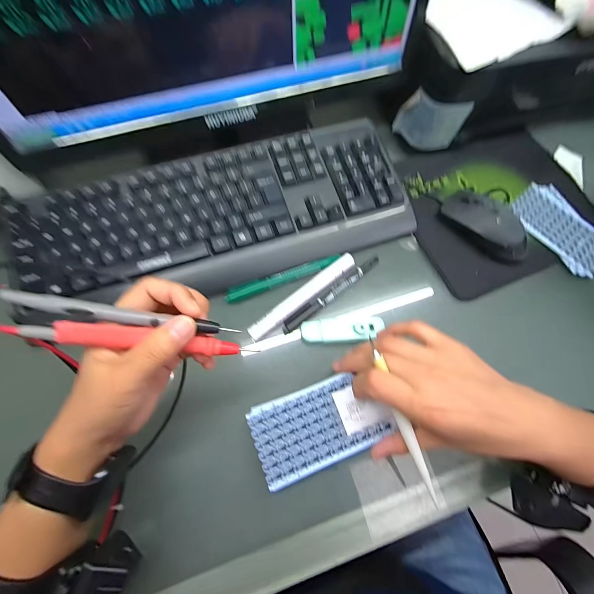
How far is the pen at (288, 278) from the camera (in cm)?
32.7
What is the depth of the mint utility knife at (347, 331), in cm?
30.4
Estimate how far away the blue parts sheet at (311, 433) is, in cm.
26.2
